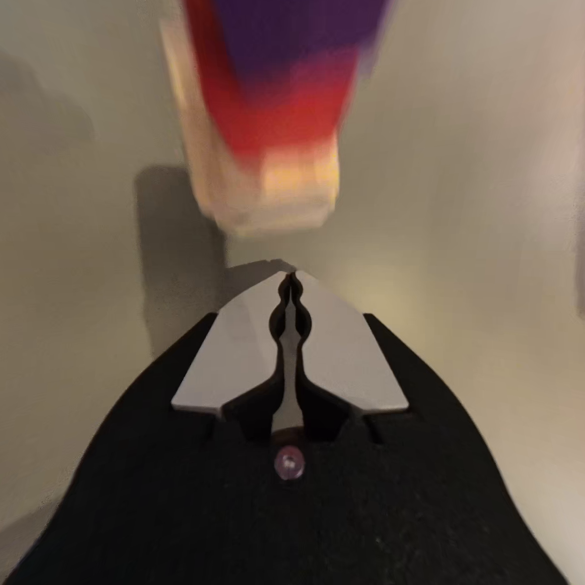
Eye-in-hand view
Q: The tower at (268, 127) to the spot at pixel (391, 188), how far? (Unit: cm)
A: Looks like 12.0 cm.
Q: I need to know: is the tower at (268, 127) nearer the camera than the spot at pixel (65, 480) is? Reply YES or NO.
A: YES
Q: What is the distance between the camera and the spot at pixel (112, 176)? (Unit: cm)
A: Close to 14.7 cm.
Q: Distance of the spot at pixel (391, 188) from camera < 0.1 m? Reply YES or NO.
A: NO
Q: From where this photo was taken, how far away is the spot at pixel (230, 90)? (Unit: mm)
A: 45 mm or so.
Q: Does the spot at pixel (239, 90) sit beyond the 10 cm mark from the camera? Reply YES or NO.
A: NO
